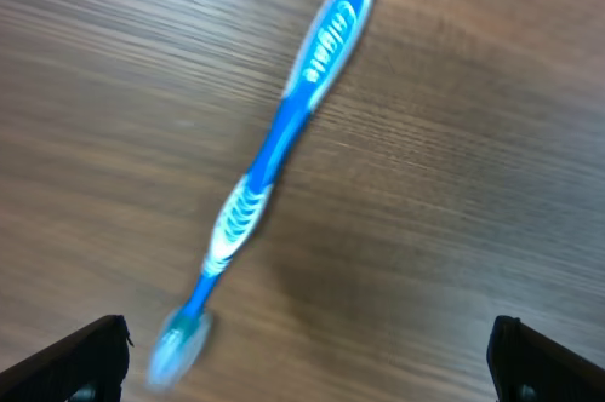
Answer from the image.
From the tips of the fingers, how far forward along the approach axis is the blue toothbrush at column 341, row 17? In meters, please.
0.06 meters
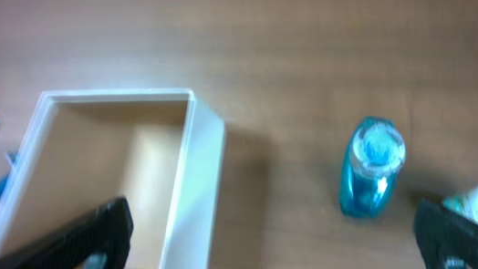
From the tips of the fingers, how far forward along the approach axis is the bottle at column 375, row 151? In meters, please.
0.08 meters
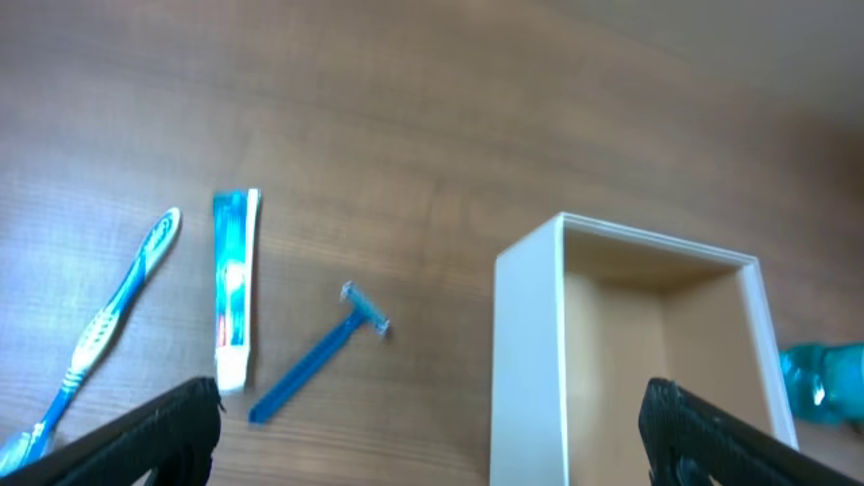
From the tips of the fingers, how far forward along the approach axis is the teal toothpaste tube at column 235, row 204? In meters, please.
0.24 meters
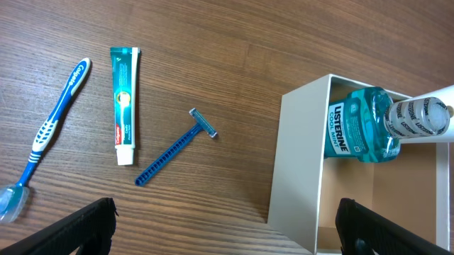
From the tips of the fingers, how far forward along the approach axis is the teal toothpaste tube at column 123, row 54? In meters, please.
0.22 meters
